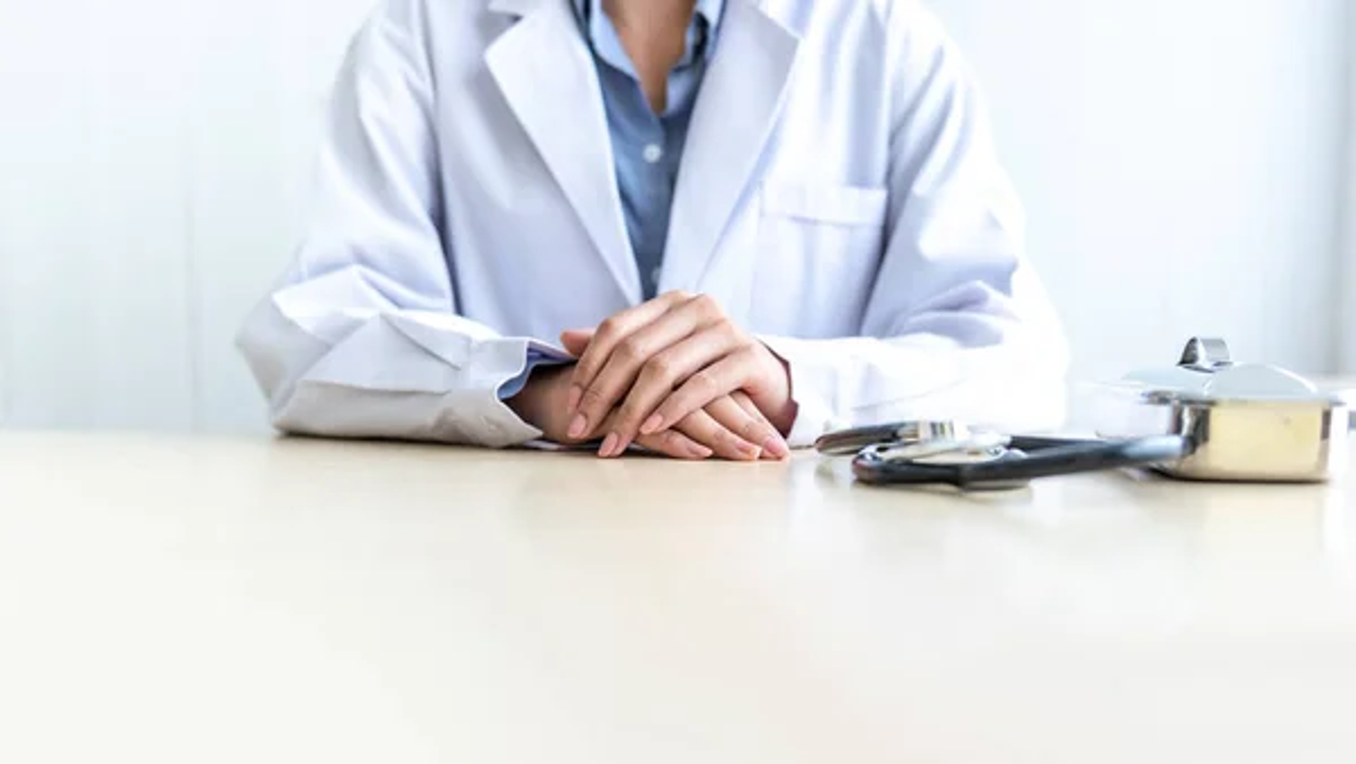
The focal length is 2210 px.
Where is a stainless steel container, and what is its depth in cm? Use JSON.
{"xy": [1235, 419], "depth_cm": 123.5}
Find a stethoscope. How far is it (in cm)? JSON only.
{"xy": [984, 457], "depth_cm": 119.6}
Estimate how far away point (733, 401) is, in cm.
149.2
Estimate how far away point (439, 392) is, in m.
1.562
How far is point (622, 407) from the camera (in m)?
1.461
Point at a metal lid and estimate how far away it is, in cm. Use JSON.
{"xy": [1223, 380], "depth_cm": 123.2}
